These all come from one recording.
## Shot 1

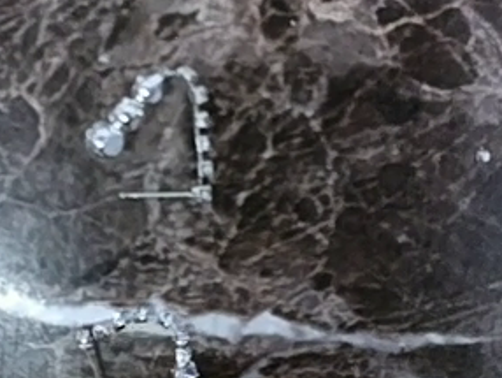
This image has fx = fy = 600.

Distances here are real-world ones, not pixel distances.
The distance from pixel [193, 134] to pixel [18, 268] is 3.8 centimetres.
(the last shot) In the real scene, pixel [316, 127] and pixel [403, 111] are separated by 1.5 centimetres, point to point.
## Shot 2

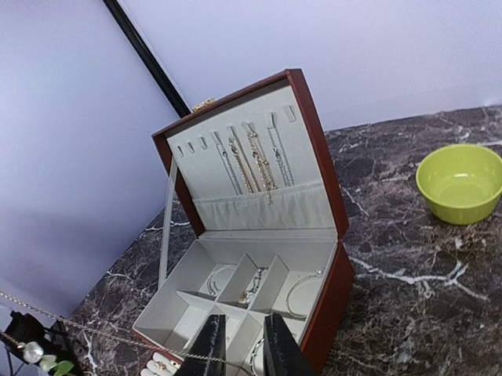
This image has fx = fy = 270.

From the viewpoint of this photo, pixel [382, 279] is 25.2 centimetres away.
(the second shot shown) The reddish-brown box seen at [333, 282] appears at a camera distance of 23.3 centimetres.
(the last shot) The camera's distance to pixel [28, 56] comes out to 51.8 centimetres.
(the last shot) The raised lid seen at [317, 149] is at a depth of 23.3 centimetres.
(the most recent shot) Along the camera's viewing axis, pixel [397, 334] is 19.6 centimetres out.
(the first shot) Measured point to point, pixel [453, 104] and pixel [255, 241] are 4.0 centimetres apart.
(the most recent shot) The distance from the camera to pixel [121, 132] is 73.4 centimetres.
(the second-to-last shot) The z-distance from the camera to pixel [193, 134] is 9.4 centimetres.
